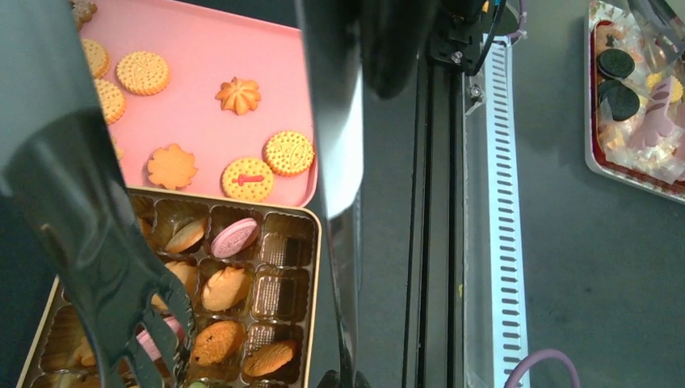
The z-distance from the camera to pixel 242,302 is 29 centimetres.
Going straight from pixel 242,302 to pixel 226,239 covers 5 centimetres.
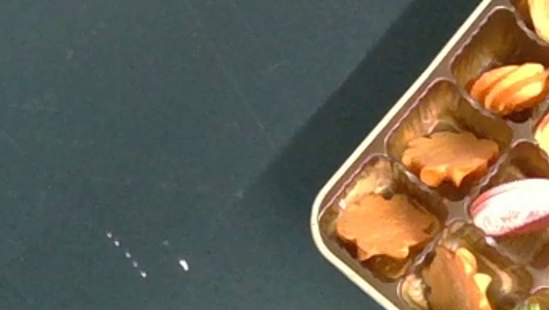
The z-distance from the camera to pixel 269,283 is 34 centimetres.
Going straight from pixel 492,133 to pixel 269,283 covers 13 centimetres.
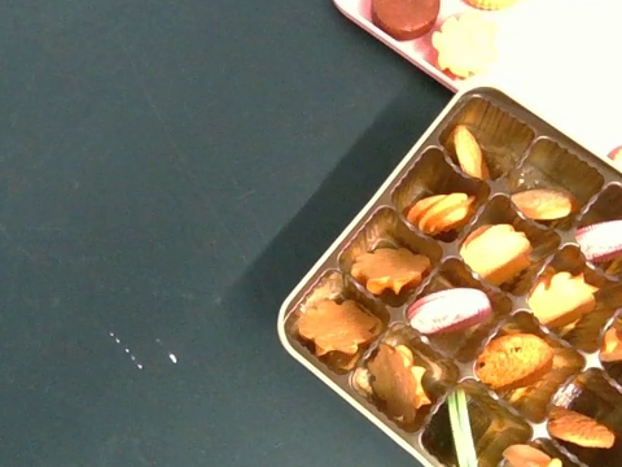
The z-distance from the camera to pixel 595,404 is 29 centimetres.
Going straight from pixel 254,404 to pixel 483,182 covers 18 centimetres.
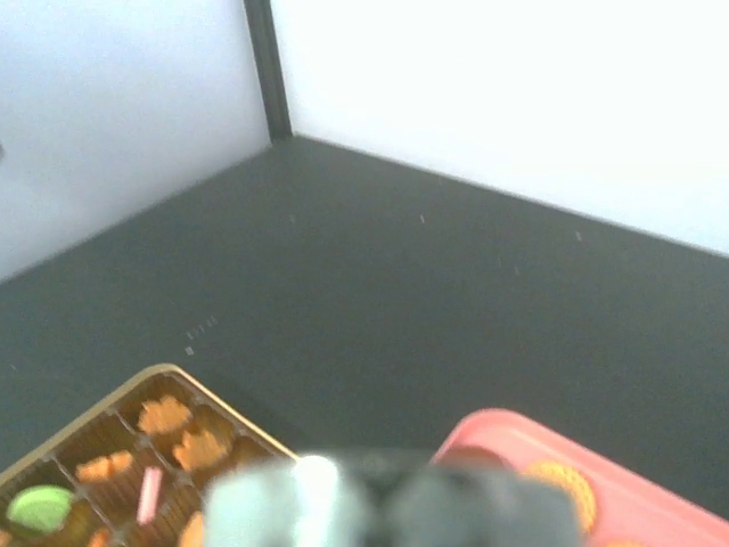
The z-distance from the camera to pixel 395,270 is 51 centimetres.
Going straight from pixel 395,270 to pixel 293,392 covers 18 centimetres.
